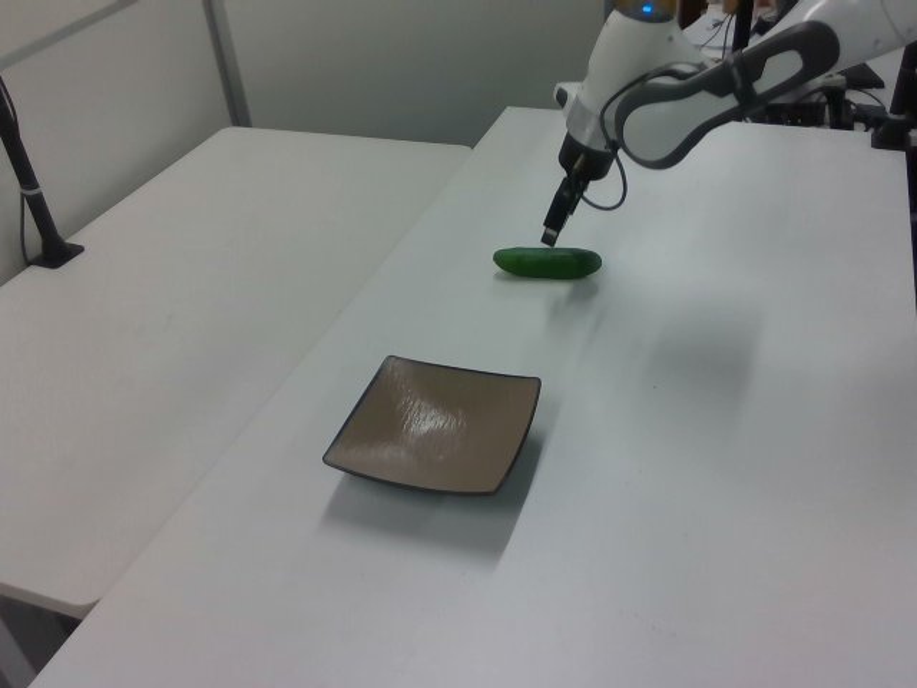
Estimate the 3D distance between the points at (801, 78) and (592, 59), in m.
0.276
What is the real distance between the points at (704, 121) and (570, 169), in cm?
25.0
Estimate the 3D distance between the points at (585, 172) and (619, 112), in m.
0.165
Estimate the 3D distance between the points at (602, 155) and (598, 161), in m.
0.010
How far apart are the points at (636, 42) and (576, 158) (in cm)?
18.4
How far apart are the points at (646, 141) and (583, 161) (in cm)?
17.7
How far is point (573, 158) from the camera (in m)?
1.196
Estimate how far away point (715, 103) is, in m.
0.976
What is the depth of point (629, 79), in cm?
109.0
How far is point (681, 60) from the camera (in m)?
1.068
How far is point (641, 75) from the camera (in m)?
1.088
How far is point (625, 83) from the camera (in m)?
1.095
